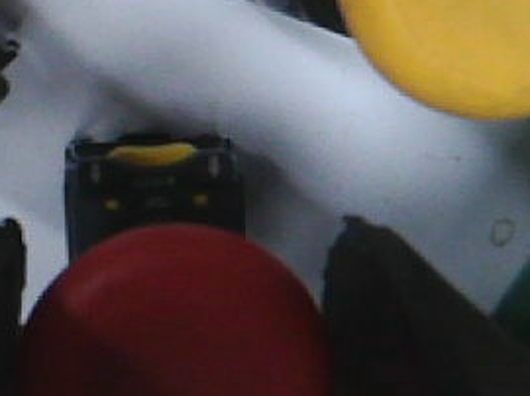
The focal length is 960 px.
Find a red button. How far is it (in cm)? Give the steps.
Pixel: (173, 361)
Edges: (20, 382), (326, 382)
Apparent size = 326 - 20 = 306 px
Real size ≈ 3.7 cm
Distance = focal length · real size / apparent size = 960 · 3.7 / 306 = 11.6 cm
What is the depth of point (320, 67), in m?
0.188
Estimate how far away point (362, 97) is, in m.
0.189
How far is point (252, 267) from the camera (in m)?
0.116
